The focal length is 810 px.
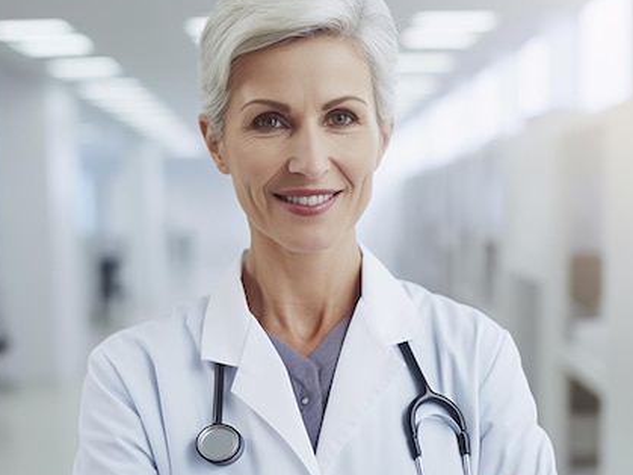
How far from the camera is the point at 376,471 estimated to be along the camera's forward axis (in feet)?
3.30

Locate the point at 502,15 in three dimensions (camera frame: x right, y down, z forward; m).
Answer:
(0.79, -0.94, 3.48)

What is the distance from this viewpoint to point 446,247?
18.1ft

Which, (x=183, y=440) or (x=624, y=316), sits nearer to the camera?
(x=183, y=440)

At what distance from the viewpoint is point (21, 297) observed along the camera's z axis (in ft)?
18.7

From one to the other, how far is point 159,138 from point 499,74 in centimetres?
561

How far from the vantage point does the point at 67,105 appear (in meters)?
6.09

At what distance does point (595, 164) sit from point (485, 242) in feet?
4.83

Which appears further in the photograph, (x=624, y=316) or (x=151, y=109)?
(x=151, y=109)

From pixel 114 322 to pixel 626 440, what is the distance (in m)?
7.28

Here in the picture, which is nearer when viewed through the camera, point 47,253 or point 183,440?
point 183,440

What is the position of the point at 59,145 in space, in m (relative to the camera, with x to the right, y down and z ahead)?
(-1.87, -0.67, 5.89)

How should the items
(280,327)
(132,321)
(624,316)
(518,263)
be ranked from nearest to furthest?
(280,327), (624,316), (518,263), (132,321)

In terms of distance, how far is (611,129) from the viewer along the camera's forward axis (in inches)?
96.1

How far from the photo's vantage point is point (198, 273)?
13693 millimetres

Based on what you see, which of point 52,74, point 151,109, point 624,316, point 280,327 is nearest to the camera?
point 280,327

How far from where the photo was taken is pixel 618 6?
10.1ft

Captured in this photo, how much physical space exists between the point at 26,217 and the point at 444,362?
200 inches

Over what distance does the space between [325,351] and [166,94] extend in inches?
183

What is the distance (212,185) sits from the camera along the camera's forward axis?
1583cm

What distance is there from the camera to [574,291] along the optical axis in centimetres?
318

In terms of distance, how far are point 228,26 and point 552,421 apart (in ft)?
8.34

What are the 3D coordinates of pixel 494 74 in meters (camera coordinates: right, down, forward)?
(1.13, -1.03, 5.21)
